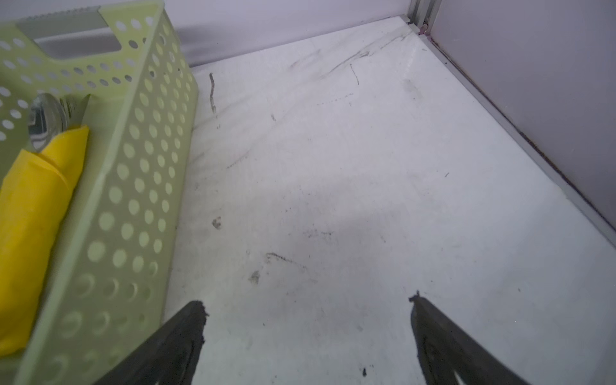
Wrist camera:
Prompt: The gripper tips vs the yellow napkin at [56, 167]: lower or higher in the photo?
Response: lower

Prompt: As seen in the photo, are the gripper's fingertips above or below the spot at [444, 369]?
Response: above

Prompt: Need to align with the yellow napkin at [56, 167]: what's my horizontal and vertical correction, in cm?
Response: left 22.0 centimeters / up 1.4 centimeters

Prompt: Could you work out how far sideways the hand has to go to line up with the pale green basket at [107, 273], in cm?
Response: left 10.1 centimeters

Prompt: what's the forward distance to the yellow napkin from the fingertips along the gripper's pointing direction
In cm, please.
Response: approximately 12.1 centimeters

